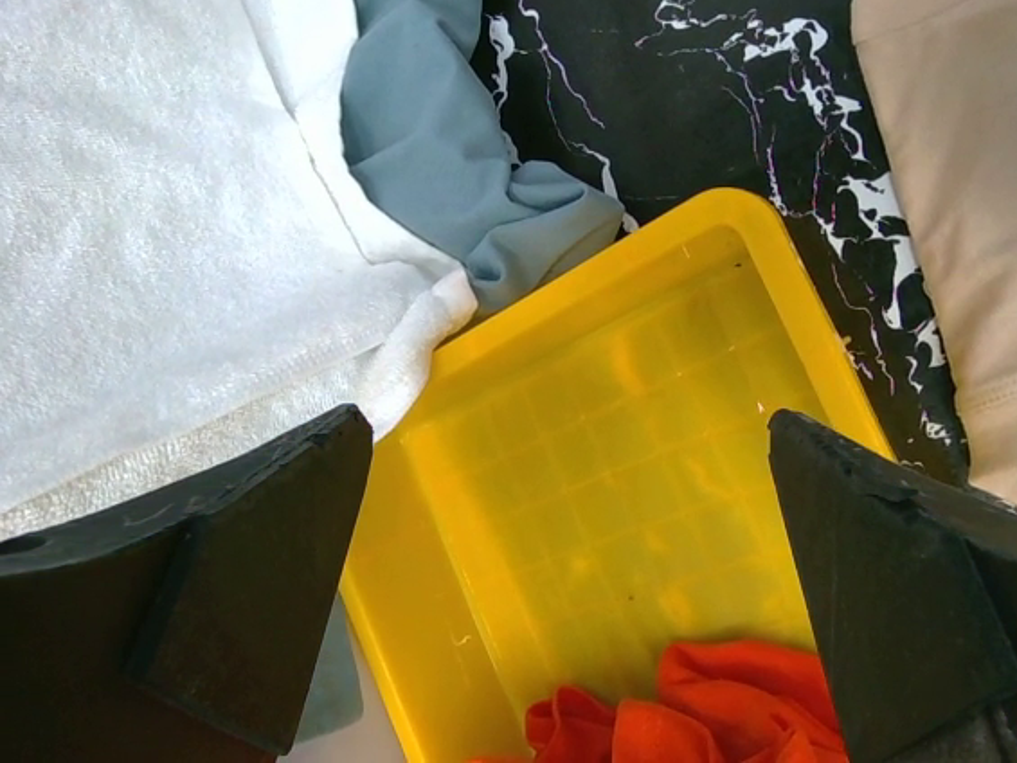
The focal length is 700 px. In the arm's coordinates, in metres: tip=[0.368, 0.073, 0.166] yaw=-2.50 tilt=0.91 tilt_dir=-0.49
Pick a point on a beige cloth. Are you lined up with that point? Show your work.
Beige cloth: pixel (1001, 11)
Going straight down, the gripper lands at: (754, 363)
Offset right in the image ≈ 0.081 m
Offset up in the image ≈ 0.120 m
Image right, in the arm's axes = (cos(yaw), sin(yaw)) = (cos(-2.50), sin(-2.50)) = (-0.801, -0.598)
Image up, in the arm's axes = (-sin(yaw), cos(yaw)) = (0.598, -0.801)
Move = offset right × image right + offset up × image up = 0.081 × (-0.801, -0.598) + 0.120 × (0.598, -0.801) = (0.007, -0.145) m
Target = tip + move = (0.368, 0.073) + (0.007, -0.145) = (0.375, -0.072) m
Length of the move = √(0.007² + (-0.145)²) = 0.145 m
Lined up (within 0.02 m)? 0.145 ≥ 0.02, so no
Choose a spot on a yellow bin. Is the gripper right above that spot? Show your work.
Yellow bin: pixel (569, 515)
Going straight down, the gripper lands at: (754, 363)
Offset right in the image ≈ -0.084 m
Offset up in the image ≈ -0.077 m
Image right, in the arm's axes = (cos(yaw), sin(yaw)) = (cos(-2.50), sin(-2.50)) = (-0.801, -0.598)
Image up, in the arm's axes = (-sin(yaw), cos(yaw)) = (0.598, -0.801)
Move = offset right × image right + offset up × image up = -0.084 × (-0.801, -0.598) + (-0.077) × (0.598, -0.801) = (0.021, 0.112) m
Target = tip + move = (0.368, 0.073) + (0.021, 0.112) = (0.389, 0.185) m
Length of the move = √(0.021² + 0.112²) = 0.114 m
Lined up (within 0.02 m)? 0.114 ≥ 0.02, so no
